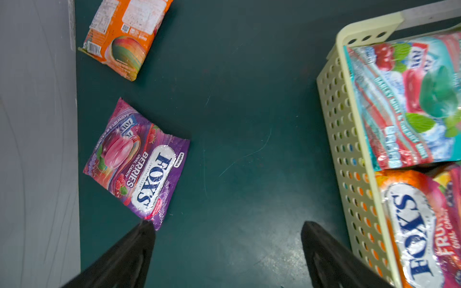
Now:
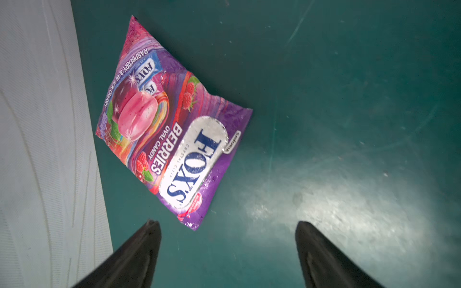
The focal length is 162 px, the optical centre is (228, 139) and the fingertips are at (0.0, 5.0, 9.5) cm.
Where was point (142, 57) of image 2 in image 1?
[125, 117]
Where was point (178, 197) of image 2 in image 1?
[144, 202]
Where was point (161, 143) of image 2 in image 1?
[134, 165]
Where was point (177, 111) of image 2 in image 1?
[145, 145]
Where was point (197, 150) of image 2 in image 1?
[157, 165]
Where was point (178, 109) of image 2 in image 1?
[146, 143]
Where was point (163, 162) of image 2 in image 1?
[135, 177]
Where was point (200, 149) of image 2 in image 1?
[159, 164]
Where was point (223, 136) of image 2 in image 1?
[173, 155]
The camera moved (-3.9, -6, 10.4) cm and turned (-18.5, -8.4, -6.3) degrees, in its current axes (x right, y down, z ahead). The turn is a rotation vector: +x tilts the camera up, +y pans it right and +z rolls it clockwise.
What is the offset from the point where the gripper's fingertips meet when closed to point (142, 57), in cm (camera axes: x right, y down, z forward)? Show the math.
In image 1: (125, 117)
Lens distortion: small, but non-square pixels can throw off triangulation
Depth ≈ 14.6 cm
Right of the camera ≈ -7.8 cm
Down from the camera ≈ -7.0 cm
From the fingertips = (right, down, depth) - fingertips = (-7.8, -7.0, 14.6) - (0.0, 5.0, 9.5) = (-7.8, -12.0, 5.1) cm
Would closing now pinch that exact spot? no
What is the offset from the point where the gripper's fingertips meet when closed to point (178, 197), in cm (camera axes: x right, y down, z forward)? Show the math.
In image 1: (144, 202)
Lens distortion: small
Corrected for the turn = (144, 202) rotated by (18.5, 8.4, 6.3) degrees = (173, 138)
Disparity in y = 138 - 197 = -59 px
Pixels from centre = 138 - 139 = -1 px
Depth = (focal length × move down - pixels from centre × move ahead) / disparity = (162 × (-6) - (-1) × 10.4) / (-59) = (-972 - (-10.4)) / (-59) = -961.6 / (-59) = 16.3 cm
Right of the camera ≈ -5.1 cm
Down from the camera ≈ 5.5 cm
From the fingertips = (right, down, depth) - fingertips = (-5.1, 5.5, 16.3) - (0.0, 5.0, 9.5) = (-5.1, 0.5, 6.8) cm
Would closing now pinch that exact spot? no
